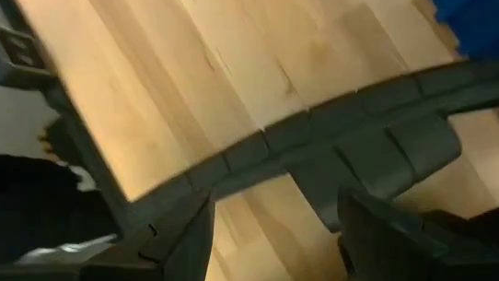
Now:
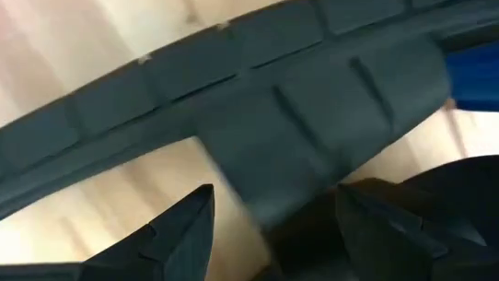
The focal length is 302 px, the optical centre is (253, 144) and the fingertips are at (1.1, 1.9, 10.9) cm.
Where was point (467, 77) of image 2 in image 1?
out of view
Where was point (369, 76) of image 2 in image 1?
[396, 139]
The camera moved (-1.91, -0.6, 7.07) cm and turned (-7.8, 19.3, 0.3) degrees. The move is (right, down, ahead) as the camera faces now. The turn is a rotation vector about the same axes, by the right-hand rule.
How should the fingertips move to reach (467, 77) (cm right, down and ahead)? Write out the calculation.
In image 1: out of view, so can't triangulate
Estimated depth: about 19.6 cm
Right of the camera: about 14.1 cm
Down from the camera: about -4.4 cm
From the fingertips = (right, down, depth) - fingertips = (14.1, -4.4, 19.6) - (1.1, 1.9, 10.9) = (13.0, -6.3, 8.7) cm
If I closed now, would that point be between the fingertips? no
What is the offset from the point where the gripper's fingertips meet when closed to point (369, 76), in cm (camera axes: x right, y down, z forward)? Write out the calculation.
In image 1: (396, 139)
Lens distortion: small
With the camera's turn undone = (396, 139) rotated by (7.8, -19.3, -0.3) degrees = (286, 99)
Parallax in x = 286 - 369 = -83 px
Pixels from centre = 286 - 253 = 33 px
Depth = (focal length * move right - pixels from centre * move ahead) / parallax = (302 * (-1.91) - 33 * 7.07) / (-83) = (-576.82 - 233.31) / (-83) = -810.13 / (-83) = 9.8 cm
Right of the camera = (x - centre x) * depth / focal length = (369 - 253) * 9.8 / 302 = 3.8 cm
Down from the camera = (y - centre y) * depth / focal length = (76 - 144) * 9.8 / 302 = -2.2 cm
From the fingertips = (right, down, depth) - fingertips = (3.8, -2.2, 9.8) - (1.1, 1.9, 10.9) = (2.7, -4.1, -1.1) cm
If I closed now, would that point be between the fingertips? no
